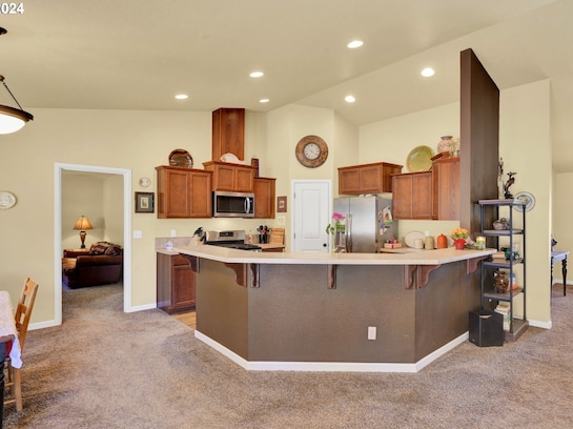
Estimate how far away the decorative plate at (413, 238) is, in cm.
613.3
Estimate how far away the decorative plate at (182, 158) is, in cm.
568.4
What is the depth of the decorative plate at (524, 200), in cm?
465.2
